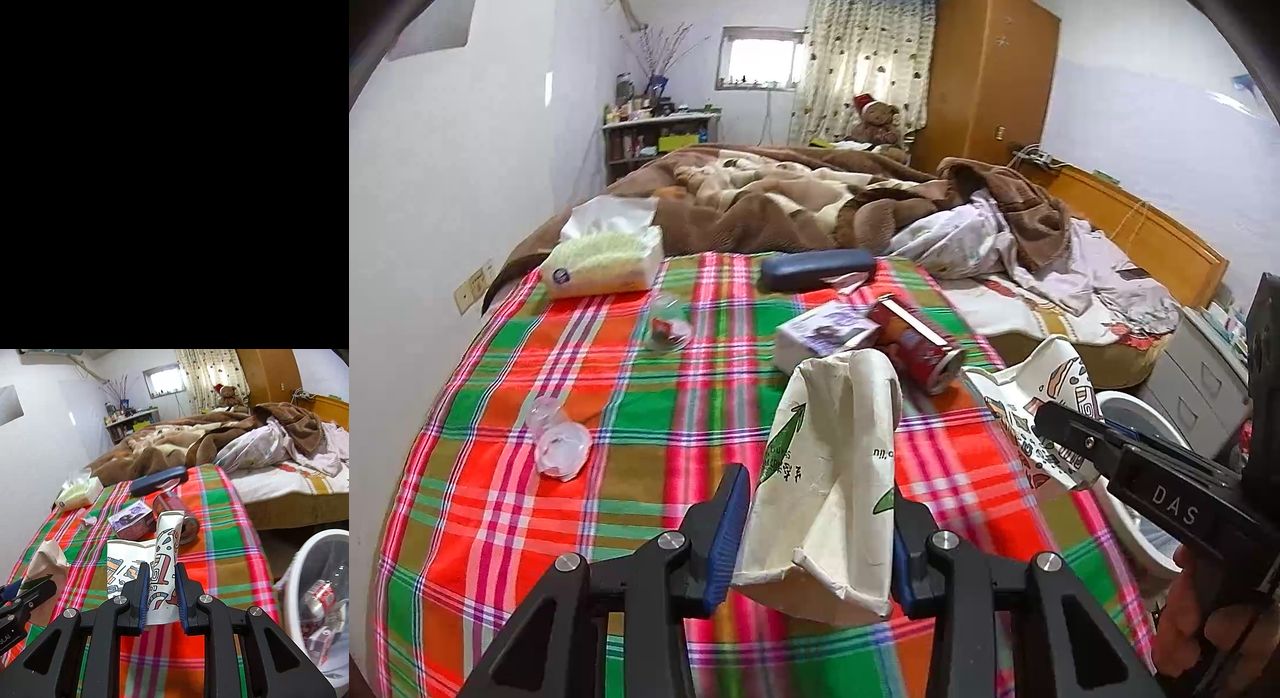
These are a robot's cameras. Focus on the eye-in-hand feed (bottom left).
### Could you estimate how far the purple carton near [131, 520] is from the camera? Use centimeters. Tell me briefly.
Roughly 25.6 centimetres from the viewpoint.

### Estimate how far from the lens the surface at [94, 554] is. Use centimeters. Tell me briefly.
It's 26.5 centimetres away.

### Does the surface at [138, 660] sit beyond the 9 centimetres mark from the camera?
yes

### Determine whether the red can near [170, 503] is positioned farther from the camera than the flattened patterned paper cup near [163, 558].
yes

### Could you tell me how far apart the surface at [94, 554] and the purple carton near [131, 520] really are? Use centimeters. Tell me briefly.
Approximately 9.4 centimetres.

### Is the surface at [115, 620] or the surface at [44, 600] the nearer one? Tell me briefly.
The surface at [115, 620], I think.

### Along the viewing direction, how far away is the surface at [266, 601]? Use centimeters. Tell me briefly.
Somewhere near 15.0 centimetres.

